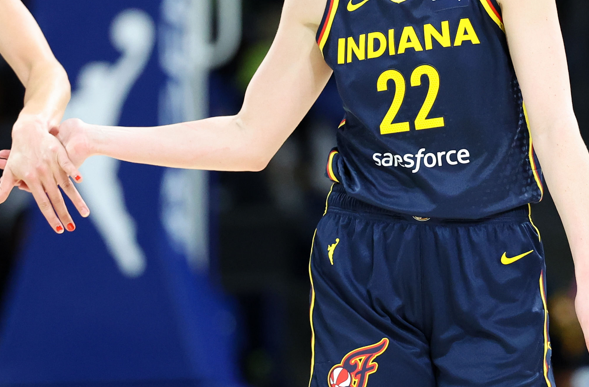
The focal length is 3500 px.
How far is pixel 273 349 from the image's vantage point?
1958 centimetres

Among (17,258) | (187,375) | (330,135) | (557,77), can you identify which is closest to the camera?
(557,77)

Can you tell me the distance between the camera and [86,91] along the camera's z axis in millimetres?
15092

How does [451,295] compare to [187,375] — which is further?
[187,375]

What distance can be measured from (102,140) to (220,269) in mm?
11864

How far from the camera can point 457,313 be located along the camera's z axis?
25.7 feet

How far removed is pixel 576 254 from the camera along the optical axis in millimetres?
7744

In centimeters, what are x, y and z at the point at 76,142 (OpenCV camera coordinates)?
(-52, -12, 841)

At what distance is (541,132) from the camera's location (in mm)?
7841

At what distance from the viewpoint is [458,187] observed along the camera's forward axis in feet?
25.9

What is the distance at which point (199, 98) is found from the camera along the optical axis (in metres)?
16.1

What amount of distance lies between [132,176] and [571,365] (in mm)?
3327

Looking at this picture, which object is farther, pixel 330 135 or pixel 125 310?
pixel 330 135

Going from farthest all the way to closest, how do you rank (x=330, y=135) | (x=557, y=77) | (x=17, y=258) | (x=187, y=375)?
1. (x=330, y=135)
2. (x=17, y=258)
3. (x=187, y=375)
4. (x=557, y=77)

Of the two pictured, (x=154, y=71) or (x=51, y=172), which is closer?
(x=51, y=172)

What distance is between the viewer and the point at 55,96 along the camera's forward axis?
8453mm

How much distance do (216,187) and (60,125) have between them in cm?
1160

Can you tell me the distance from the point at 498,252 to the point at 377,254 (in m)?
0.27

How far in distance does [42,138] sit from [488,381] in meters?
1.26

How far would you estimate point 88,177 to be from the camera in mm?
14976

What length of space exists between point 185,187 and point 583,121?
762 cm

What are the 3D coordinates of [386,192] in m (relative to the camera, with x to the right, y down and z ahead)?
(0.21, 0.00, 7.98)

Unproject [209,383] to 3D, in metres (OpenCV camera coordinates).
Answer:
(-0.35, 0.78, 14.35)
